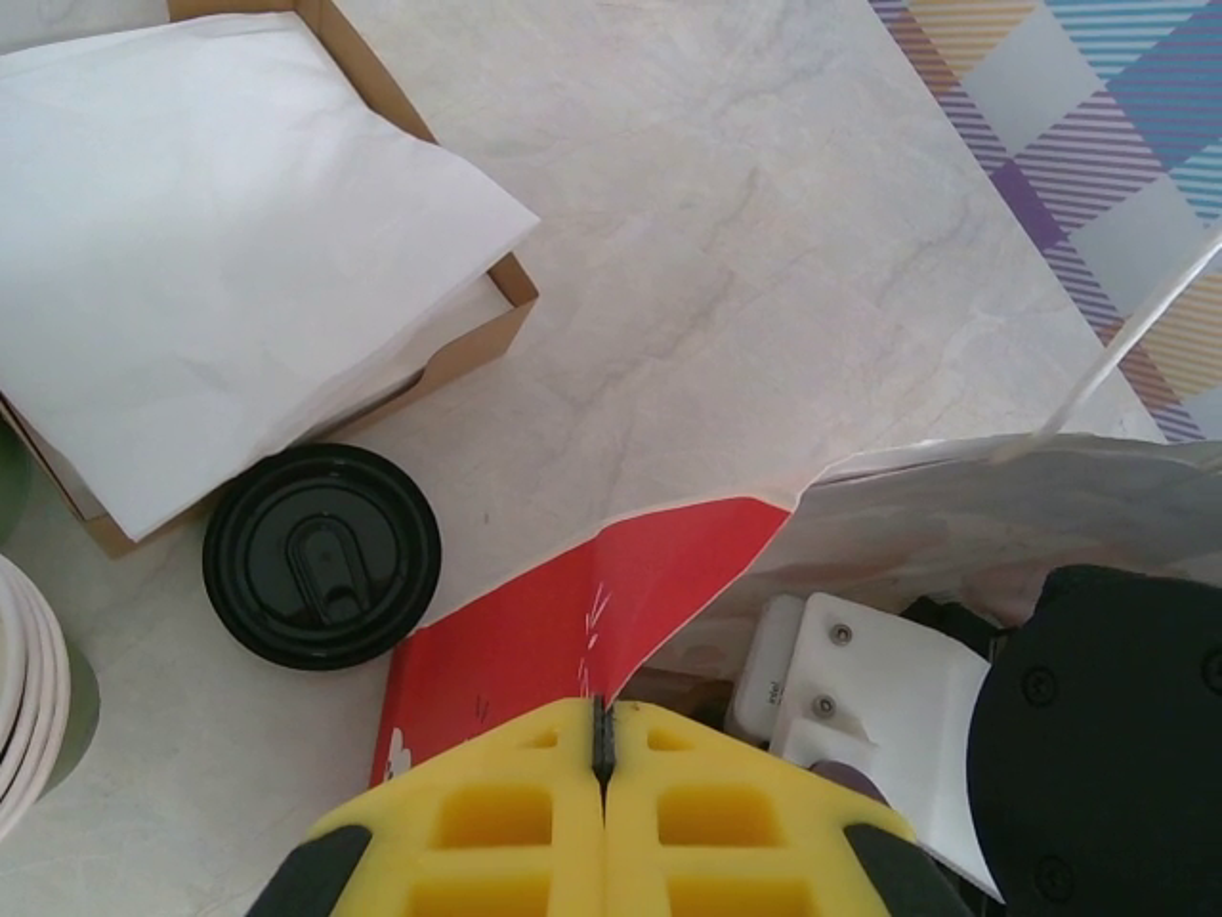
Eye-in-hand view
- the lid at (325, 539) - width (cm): 9.1
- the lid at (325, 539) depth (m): 0.314
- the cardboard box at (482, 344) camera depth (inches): 14.2
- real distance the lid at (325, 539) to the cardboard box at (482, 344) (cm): 11.6
